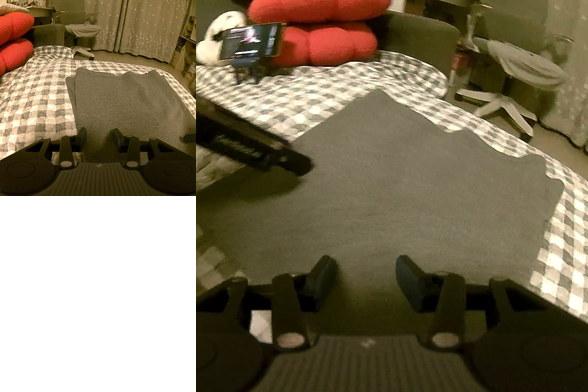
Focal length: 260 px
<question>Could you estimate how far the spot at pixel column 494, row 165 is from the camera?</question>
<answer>10.9 inches</answer>
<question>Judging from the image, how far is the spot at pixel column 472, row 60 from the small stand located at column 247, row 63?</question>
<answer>67.8 inches</answer>
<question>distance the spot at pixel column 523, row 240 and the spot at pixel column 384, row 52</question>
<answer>25.8 inches</answer>
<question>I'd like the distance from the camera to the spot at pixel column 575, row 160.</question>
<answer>51.9 inches</answer>
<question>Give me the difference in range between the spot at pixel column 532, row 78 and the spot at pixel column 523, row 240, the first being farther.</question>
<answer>33.9 inches</answer>
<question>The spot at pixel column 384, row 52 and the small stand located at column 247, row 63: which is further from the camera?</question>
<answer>the spot at pixel column 384, row 52</answer>
